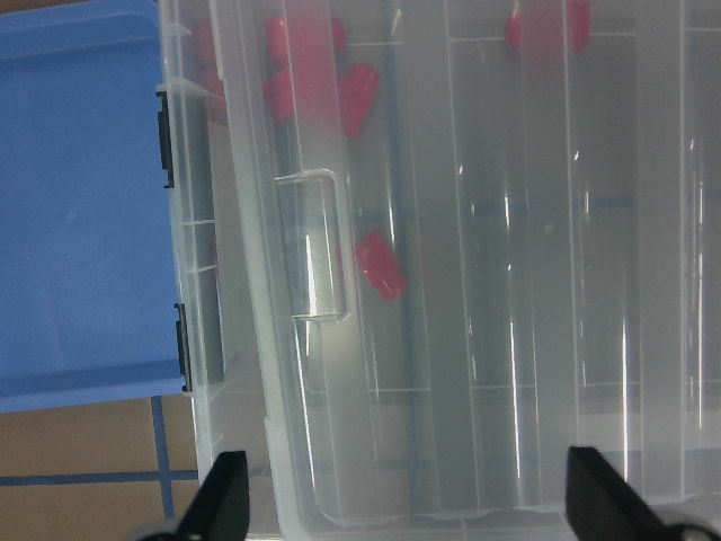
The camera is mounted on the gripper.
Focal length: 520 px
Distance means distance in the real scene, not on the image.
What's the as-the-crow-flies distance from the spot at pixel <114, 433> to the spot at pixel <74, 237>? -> Around 18.9 cm
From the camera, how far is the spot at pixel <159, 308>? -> Around 47.8 cm
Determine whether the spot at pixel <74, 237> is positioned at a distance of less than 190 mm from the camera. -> No
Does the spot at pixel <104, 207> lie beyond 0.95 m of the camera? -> No
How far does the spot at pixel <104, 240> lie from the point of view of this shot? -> Around 47.1 cm
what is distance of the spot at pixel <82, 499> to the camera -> Around 51.2 cm
